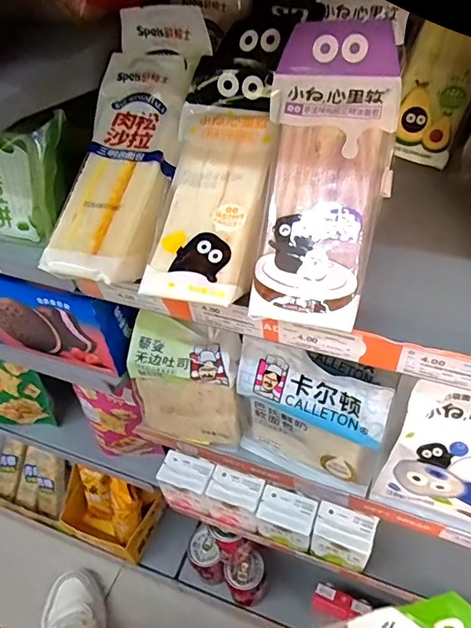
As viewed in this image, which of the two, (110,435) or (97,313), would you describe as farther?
(110,435)

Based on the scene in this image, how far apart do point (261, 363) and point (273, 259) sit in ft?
0.514

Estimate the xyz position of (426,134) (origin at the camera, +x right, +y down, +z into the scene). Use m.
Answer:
(0.168, -0.158, 0.422)

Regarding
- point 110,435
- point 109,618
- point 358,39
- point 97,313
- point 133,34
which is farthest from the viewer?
point 109,618

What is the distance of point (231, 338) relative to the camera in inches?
17.22

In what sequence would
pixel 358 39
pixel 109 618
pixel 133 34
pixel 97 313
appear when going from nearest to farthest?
pixel 358 39, pixel 133 34, pixel 97 313, pixel 109 618

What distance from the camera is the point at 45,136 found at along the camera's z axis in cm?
34.0

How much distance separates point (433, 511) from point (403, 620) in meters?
0.195

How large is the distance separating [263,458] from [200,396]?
102mm

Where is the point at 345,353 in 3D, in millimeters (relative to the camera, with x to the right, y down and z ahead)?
(68, 25, 301)

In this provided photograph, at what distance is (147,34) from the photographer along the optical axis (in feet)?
1.127

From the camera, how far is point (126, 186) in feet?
1.070

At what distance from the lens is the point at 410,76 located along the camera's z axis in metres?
0.421

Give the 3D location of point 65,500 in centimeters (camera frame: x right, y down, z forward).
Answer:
(-28.6, 31.4, 81.4)

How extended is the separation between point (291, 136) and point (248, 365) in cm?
20.9

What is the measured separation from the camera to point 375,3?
0.354 metres

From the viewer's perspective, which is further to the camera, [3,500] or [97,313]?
[3,500]

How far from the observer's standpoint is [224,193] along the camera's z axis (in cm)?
30.6

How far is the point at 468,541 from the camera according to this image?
1.377 feet

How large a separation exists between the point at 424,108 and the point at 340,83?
7.12 inches

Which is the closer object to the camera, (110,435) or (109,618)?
(110,435)

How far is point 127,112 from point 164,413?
0.284m

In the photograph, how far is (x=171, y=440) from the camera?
0.509 meters
